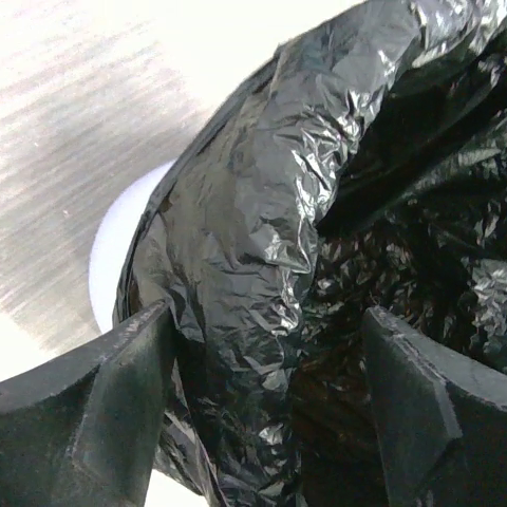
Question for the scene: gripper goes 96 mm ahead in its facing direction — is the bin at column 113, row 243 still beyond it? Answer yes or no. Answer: yes
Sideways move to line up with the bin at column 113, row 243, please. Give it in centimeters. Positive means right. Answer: -12.2
